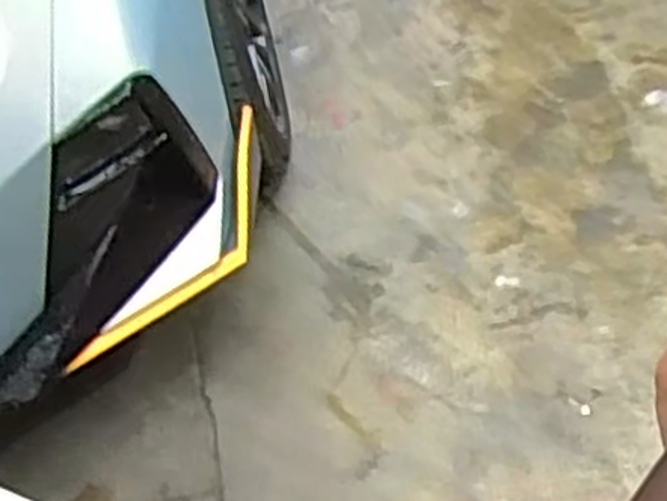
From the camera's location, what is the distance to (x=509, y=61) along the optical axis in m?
2.436

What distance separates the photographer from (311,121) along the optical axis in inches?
93.64

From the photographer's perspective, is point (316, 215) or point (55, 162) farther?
point (316, 215)

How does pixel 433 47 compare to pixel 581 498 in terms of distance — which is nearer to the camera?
pixel 581 498

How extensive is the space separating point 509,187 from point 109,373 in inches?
33.68

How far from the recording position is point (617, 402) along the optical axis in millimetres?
1612

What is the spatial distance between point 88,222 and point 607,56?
132.9cm

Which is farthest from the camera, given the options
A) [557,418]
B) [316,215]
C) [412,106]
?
[412,106]

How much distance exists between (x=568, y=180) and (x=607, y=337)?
420mm

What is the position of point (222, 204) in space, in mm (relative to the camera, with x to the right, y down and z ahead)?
(-174, -71, 1641)

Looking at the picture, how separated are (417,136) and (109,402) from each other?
2.936 feet

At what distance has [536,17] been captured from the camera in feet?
8.324

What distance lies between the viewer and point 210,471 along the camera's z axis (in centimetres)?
170.1

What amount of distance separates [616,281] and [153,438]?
34.15 inches

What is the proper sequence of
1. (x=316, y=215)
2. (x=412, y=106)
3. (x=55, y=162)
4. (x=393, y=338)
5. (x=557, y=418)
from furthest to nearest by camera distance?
1. (x=412, y=106)
2. (x=316, y=215)
3. (x=393, y=338)
4. (x=557, y=418)
5. (x=55, y=162)

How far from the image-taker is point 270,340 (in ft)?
6.261

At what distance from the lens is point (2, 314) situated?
59.19 inches

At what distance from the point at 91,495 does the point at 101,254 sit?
39.4 cm

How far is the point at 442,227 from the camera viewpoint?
2.023 m

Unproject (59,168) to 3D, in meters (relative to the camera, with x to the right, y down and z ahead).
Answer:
(-0.380, -0.112, 1.457)

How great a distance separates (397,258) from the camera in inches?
78.34

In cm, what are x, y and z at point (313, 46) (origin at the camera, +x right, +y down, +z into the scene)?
(-4.9, -53.6, 274.4)

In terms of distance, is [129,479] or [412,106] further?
[412,106]
